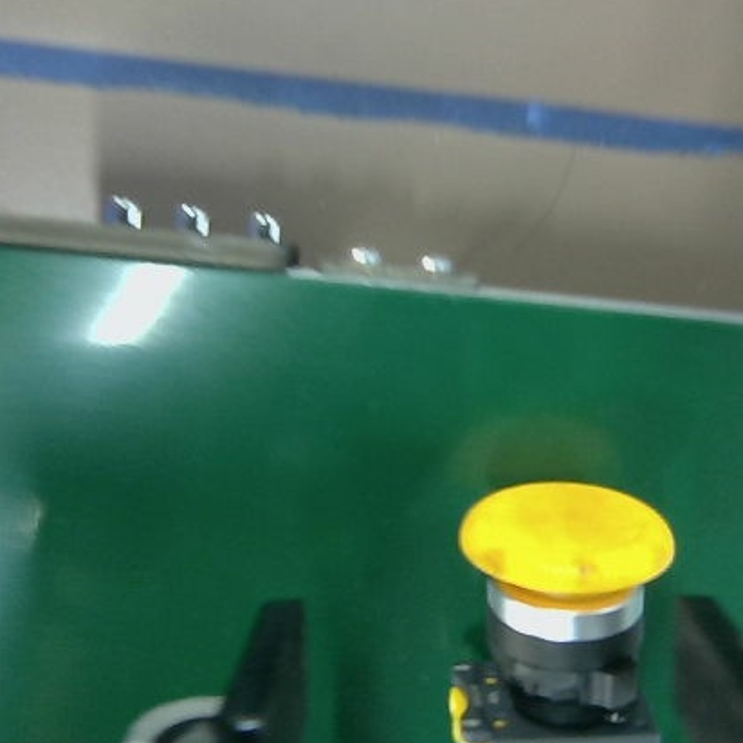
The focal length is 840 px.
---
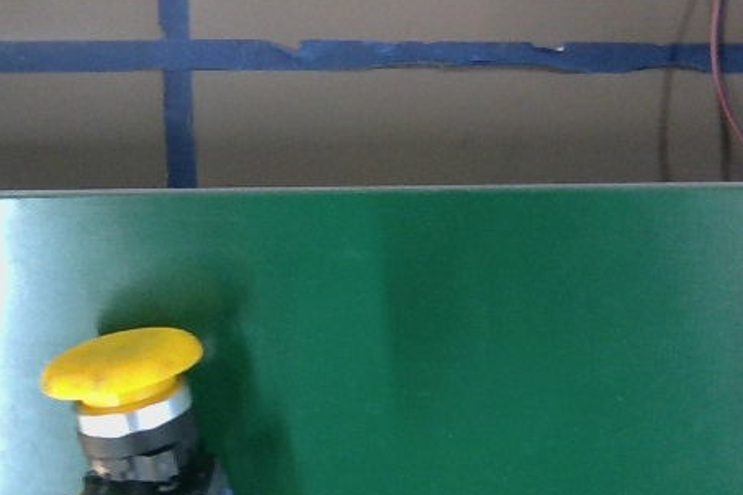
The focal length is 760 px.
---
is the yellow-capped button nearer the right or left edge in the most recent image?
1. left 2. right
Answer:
1. left
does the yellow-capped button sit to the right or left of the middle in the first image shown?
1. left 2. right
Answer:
2. right
